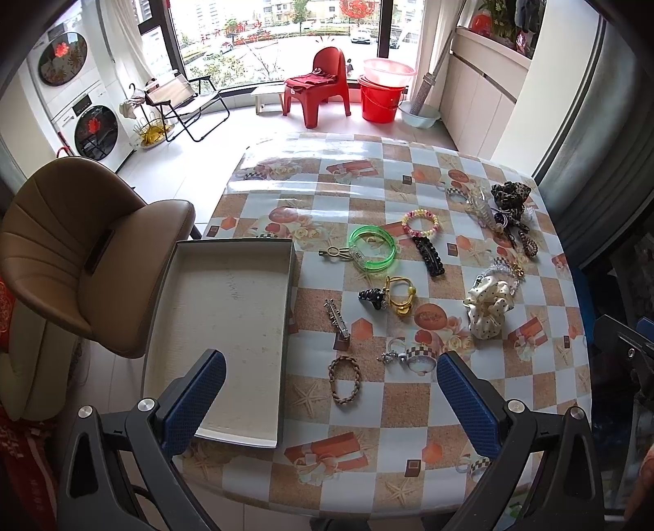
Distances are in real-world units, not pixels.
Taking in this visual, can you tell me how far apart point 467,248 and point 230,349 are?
0.424 meters

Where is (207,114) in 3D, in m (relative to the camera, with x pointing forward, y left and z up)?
(1.759, 1.132, 1.517)

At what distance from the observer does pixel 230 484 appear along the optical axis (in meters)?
0.232

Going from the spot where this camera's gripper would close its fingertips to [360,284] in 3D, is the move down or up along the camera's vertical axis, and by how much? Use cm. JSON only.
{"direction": "up", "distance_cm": 2.7}

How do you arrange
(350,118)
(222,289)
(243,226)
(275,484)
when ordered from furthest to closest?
(350,118) > (243,226) > (222,289) > (275,484)

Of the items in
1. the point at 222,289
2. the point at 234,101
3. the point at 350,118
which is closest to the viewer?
the point at 222,289

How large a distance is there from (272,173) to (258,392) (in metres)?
0.419

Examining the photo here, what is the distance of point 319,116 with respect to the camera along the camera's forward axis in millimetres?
1609

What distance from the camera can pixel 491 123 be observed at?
2.863 ft

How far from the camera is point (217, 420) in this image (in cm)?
27.8

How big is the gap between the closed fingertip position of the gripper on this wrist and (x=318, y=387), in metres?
0.206

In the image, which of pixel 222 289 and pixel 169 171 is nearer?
pixel 222 289

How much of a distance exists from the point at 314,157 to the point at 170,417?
540mm

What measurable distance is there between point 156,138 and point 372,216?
2.358m

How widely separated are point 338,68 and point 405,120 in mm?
635

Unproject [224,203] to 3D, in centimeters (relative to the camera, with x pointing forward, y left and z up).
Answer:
(45.4, 20.9, 15.0)

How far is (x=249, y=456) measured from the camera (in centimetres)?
25.6

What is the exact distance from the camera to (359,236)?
1.357ft

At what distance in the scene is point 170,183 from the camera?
1336 millimetres

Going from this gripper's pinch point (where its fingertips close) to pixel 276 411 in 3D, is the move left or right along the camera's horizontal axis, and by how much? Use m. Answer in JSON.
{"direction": "left", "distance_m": 0.069}

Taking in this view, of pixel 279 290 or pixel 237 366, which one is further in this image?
pixel 279 290

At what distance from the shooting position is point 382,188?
0.466m

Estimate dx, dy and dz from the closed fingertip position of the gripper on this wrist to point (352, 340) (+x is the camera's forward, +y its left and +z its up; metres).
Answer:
(0.205, -0.031, -0.049)

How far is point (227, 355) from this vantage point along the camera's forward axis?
31.9cm

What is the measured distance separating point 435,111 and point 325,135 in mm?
1561

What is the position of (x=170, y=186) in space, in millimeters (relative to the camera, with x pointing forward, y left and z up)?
(1321, 1037, 604)

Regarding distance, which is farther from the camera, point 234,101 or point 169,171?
point 234,101
